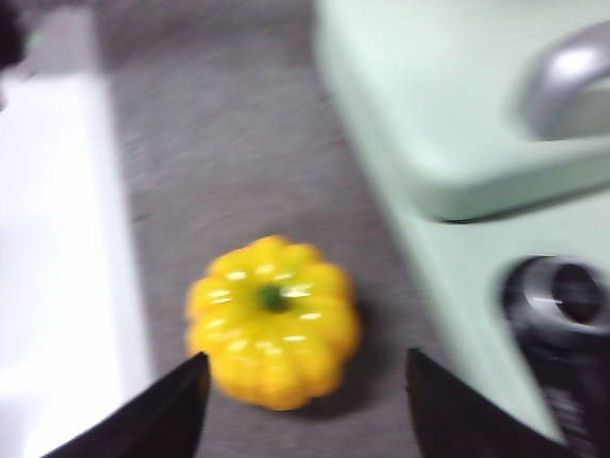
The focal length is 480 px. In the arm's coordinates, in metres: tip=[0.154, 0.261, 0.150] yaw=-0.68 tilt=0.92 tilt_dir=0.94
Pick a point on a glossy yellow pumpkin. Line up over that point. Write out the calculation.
Glossy yellow pumpkin: at (271, 312)
Where the gripper would land: (321, 449)
Error right in the image ≈ -0.021 m
Error up in the image ≈ 0.050 m
Image right, in the arm's axes = (cos(yaw), sin(yaw)) = (cos(-0.68), sin(-0.68)) = (0.778, -0.629)
Image up, in the arm's axes = (-sin(yaw), cos(yaw)) = (0.629, 0.778)
Move = error right × image right + error up × image up = -0.021 × (0.778, -0.629) + 0.050 × (0.629, 0.778) = (0.015, 0.052) m
Target = tip + move = (0.154, 0.261) + (0.015, 0.052) = (0.169, 0.313) m
Length of the move = √(0.015² + 0.052²) = 0.054 m
Lined up before moving (within 0.02 m)? 0.054 ≥ 0.02, so no
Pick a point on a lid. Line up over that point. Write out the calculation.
Lid: at (478, 94)
Where the gripper would land: (321, 449)
Error right in the image ≈ 0.074 m
Error up in the image ≈ 0.134 m
Image right, in the arm's axes = (cos(yaw), sin(yaw)) = (cos(-0.68), sin(-0.68)) = (0.778, -0.629)
Image up, in the arm's axes = (-sin(yaw), cos(yaw)) = (0.629, 0.778)
Move = error right × image right + error up × image up = 0.074 × (0.778, -0.629) + 0.134 × (0.629, 0.778) = (0.142, 0.058) m
Target = tip + move = (0.154, 0.261) + (0.142, 0.058) = (0.296, 0.319) m
Length of the move = √(0.142² + 0.058²) = 0.153 m
Lined up before moving (within 0.02 m)? 0.153 ≥ 0.02, so no
